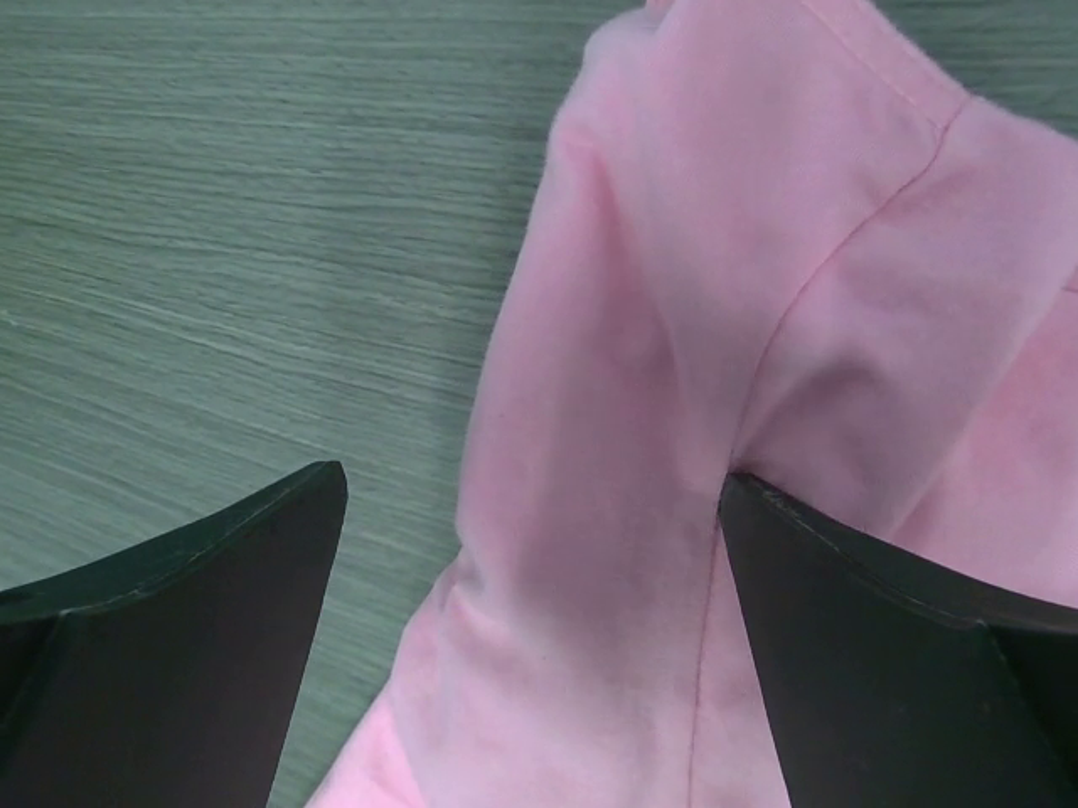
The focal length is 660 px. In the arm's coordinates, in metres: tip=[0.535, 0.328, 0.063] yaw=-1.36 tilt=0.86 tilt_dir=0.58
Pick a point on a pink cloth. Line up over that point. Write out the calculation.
Pink cloth: pixel (799, 260)
Where the gripper would land: (543, 475)
Error right in the image ≈ 0.054 m
Error up in the image ≈ 0.049 m
Image right, in the arm's axes = (cos(yaw), sin(yaw)) = (cos(-1.36), sin(-1.36)) = (0.209, -0.978)
Image up, in the arm's axes = (-sin(yaw), cos(yaw)) = (0.978, 0.209)
Move = error right × image right + error up × image up = 0.054 × (0.209, -0.978) + 0.049 × (0.978, 0.209) = (0.059, -0.043) m
New position = tip + move = (0.535, 0.328) + (0.059, -0.043) = (0.594, 0.285) m
Length of the move = √(0.059² + (-0.043)²) = 0.073 m
Lined up before the move (within 0.02 m)? 0.073 ≥ 0.02, so no
